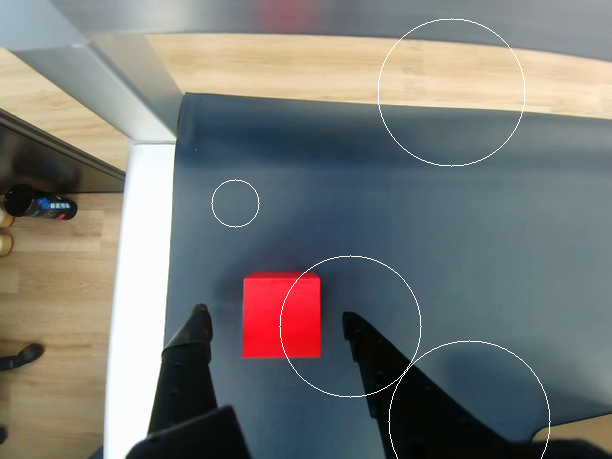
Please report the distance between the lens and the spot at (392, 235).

about 7.4 inches

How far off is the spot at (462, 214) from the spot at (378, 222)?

about 2.8 inches

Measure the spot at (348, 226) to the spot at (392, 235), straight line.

about 1.4 inches

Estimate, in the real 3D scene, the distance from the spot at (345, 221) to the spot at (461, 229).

about 3.7 inches

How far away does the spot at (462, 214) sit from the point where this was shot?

about 7.6 inches

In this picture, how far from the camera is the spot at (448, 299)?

about 7.3 inches

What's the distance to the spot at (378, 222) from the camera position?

about 7.5 inches

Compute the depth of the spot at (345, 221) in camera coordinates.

about 7.4 inches

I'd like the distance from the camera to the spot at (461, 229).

about 7.5 inches

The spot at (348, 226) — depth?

about 7.4 inches

